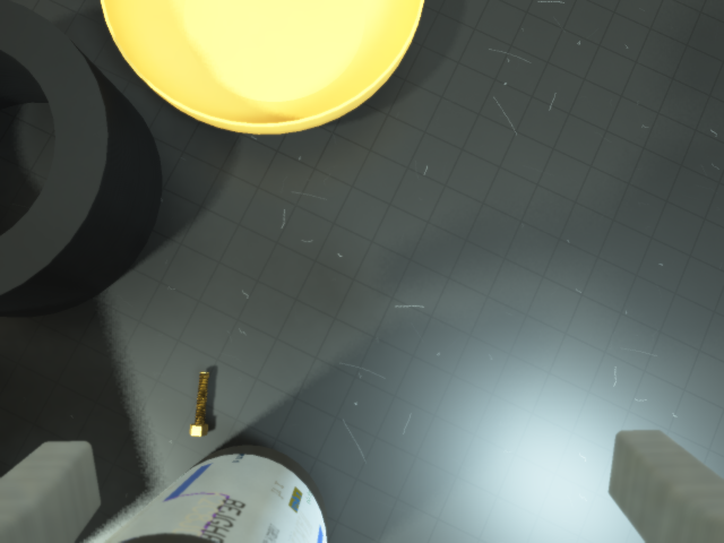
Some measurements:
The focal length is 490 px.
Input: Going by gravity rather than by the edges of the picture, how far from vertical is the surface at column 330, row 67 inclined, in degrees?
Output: 90°.
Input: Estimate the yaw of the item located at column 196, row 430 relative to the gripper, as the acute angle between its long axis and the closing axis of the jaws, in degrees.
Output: 86°.
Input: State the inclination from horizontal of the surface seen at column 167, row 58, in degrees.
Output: 33°.
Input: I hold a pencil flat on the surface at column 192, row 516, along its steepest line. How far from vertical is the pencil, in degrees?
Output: 0°.
